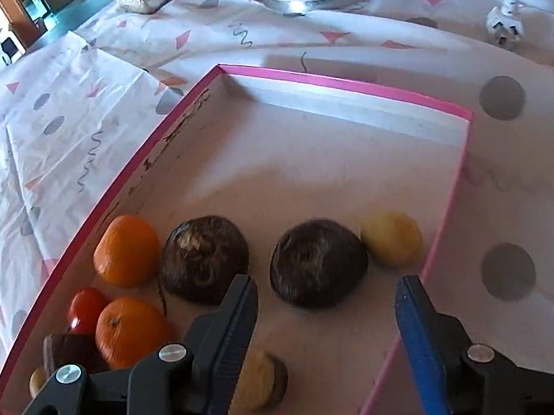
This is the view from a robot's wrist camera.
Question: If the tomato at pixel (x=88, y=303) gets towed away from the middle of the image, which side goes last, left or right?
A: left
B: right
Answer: B: right

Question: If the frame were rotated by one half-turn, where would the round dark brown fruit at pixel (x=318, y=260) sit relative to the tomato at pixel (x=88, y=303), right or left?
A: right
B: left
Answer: B: left

